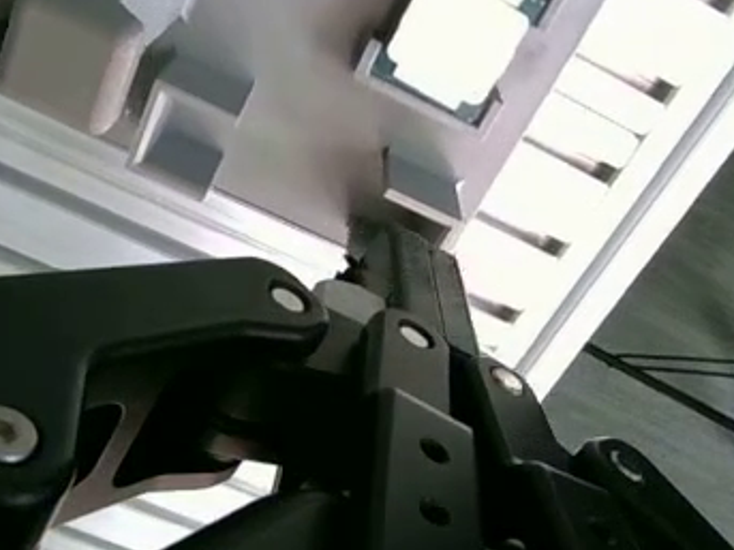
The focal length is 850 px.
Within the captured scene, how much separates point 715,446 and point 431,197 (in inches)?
53.30

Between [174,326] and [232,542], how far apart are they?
0.030 m

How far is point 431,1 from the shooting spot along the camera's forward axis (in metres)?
0.317

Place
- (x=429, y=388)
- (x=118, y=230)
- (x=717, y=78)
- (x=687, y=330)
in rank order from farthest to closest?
(x=687, y=330) > (x=118, y=230) > (x=717, y=78) > (x=429, y=388)

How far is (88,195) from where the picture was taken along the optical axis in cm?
37.9

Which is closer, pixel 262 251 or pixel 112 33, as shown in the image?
pixel 112 33

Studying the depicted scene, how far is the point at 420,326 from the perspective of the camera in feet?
0.408

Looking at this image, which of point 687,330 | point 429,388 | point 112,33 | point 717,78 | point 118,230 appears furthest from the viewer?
point 687,330

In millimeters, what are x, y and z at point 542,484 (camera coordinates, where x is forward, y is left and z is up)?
(97, -20, -24)

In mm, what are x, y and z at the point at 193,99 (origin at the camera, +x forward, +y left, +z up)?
(311, 63, 63)

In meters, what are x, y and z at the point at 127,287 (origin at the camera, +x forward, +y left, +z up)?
(0.099, 0.028, -0.002)

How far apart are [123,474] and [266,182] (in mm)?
273

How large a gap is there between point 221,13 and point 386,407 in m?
0.272

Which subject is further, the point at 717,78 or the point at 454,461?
the point at 717,78

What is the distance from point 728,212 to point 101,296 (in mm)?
1329

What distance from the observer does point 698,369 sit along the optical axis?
1.284 m

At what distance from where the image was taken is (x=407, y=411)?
96 mm

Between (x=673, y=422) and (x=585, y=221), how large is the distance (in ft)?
4.005

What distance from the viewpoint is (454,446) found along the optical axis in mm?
96

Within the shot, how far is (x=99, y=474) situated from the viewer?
9.6 centimetres

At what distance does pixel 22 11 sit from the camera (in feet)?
0.652

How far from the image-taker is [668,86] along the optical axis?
0.354 meters
